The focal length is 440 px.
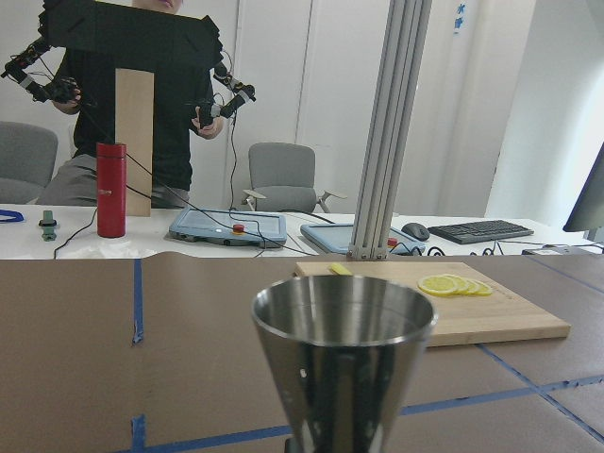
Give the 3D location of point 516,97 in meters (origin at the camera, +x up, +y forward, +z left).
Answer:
(0.706, 2.354, -1.150)

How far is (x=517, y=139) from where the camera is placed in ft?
8.002

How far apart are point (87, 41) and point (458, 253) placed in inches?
44.93

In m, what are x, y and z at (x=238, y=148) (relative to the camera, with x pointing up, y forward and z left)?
(0.475, 2.592, 0.380)

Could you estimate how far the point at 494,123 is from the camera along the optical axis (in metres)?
2.445

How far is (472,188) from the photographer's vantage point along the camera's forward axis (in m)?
2.586

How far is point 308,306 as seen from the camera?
143 millimetres

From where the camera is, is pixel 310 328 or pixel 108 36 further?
pixel 108 36

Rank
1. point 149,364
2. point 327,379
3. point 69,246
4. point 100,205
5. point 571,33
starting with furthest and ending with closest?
point 571,33 → point 100,205 → point 69,246 → point 149,364 → point 327,379

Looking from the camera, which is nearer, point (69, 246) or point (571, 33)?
point (69, 246)

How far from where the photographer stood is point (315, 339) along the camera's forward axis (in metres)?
0.142

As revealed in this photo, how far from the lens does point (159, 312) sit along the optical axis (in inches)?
20.98

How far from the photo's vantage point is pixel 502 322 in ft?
1.911

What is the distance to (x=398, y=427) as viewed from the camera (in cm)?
38.9

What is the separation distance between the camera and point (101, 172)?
101.1cm

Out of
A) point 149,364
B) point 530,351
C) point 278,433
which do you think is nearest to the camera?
point 278,433

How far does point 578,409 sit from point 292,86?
2412mm

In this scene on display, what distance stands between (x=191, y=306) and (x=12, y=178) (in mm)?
1795

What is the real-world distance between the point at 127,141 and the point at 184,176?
0.481 metres

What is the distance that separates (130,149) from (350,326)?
1.180m

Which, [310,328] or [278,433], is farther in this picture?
[278,433]

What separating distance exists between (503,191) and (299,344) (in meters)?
2.686

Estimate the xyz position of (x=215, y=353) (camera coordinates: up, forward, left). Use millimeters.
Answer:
(-132, 466, 92)
